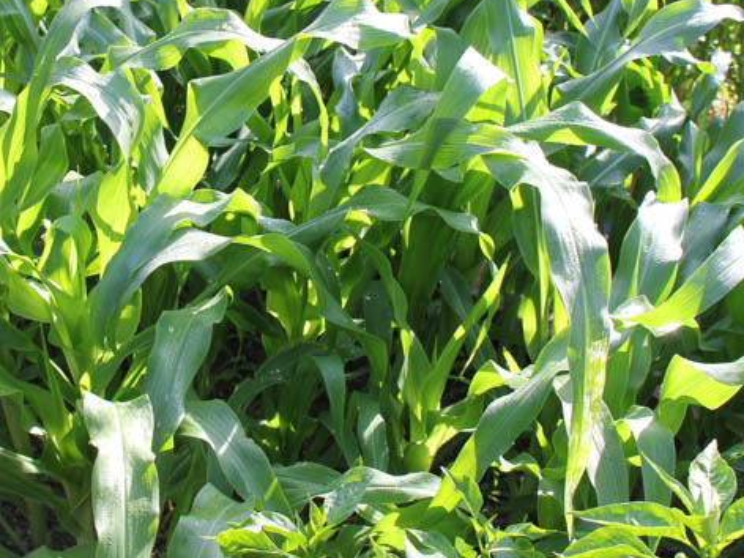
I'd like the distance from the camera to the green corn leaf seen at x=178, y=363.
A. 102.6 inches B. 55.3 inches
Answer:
B. 55.3 inches
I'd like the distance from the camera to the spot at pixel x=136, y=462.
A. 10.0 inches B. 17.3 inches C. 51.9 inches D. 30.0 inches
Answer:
C. 51.9 inches
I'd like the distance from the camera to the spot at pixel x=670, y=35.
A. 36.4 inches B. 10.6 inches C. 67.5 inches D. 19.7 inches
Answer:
C. 67.5 inches
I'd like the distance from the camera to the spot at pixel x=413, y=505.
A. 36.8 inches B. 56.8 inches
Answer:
B. 56.8 inches
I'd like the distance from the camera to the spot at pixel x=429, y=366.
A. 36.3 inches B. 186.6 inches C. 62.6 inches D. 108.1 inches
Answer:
C. 62.6 inches
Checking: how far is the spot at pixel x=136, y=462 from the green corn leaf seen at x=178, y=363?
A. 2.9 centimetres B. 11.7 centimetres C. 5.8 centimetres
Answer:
B. 11.7 centimetres
